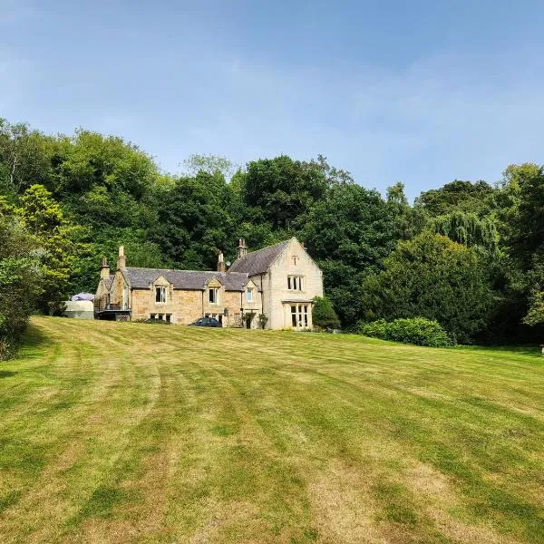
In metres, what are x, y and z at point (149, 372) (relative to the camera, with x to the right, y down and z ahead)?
(-4.35, 3.55, 18.03)

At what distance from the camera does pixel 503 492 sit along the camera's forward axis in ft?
24.0

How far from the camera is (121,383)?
15227 millimetres

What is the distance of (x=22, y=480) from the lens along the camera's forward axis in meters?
7.59

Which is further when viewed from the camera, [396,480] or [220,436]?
[220,436]

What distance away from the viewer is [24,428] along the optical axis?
32.9 feet

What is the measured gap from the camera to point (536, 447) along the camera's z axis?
9.10m

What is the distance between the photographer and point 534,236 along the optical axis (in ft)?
129

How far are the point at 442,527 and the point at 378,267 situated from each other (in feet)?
181

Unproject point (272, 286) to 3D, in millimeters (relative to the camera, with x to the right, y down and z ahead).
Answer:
(51, 1578, 57125)

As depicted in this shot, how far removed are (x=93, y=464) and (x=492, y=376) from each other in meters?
13.1

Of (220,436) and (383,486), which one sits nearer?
(383,486)

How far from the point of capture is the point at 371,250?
2351 inches

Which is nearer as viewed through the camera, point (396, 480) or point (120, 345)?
point (396, 480)

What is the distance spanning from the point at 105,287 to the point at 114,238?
1392 centimetres

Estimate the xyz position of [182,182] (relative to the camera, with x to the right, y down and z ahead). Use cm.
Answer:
(-1369, -1369, 7800)

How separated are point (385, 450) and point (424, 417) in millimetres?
2361

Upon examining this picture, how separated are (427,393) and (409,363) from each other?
6684mm

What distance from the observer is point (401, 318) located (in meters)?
44.1

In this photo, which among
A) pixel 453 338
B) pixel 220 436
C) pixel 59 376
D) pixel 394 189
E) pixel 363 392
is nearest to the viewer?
pixel 220 436

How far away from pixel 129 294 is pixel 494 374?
41.7 m

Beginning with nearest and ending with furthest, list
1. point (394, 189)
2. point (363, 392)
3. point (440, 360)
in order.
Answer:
point (363, 392), point (440, 360), point (394, 189)

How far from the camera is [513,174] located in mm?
75875
